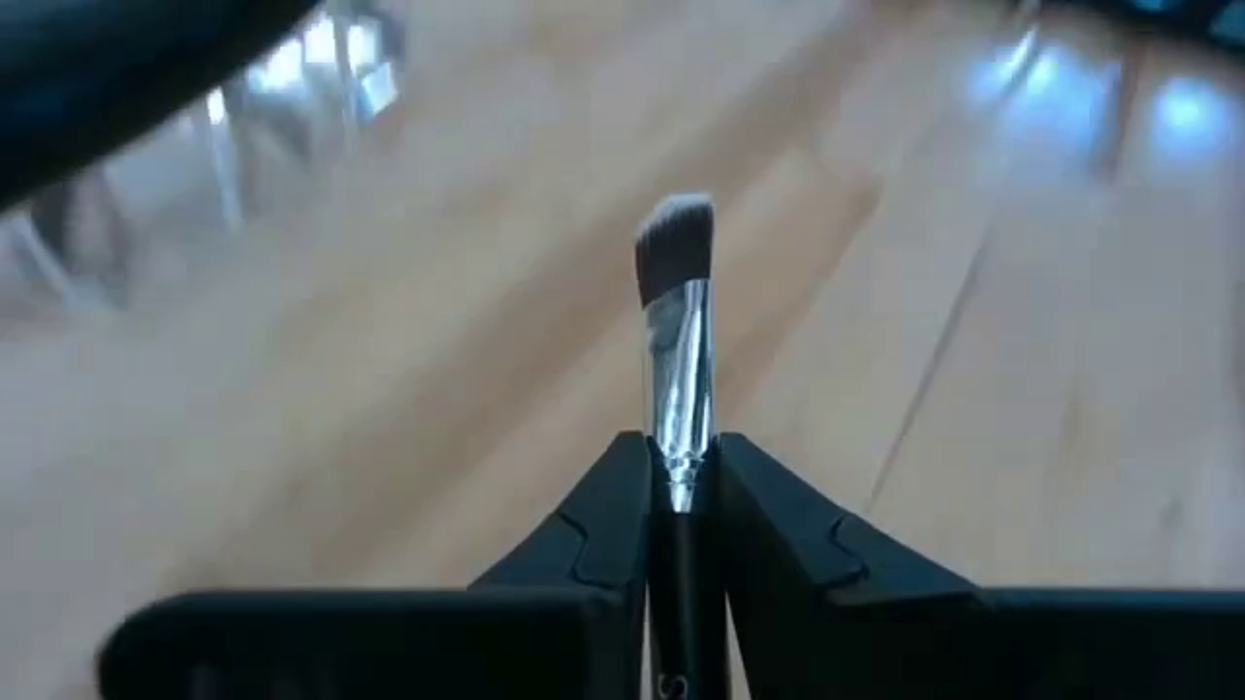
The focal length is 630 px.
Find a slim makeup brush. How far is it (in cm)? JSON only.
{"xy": [689, 603], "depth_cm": 8.4}
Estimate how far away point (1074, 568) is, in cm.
16.6
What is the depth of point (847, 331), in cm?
21.2
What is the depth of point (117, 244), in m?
0.201
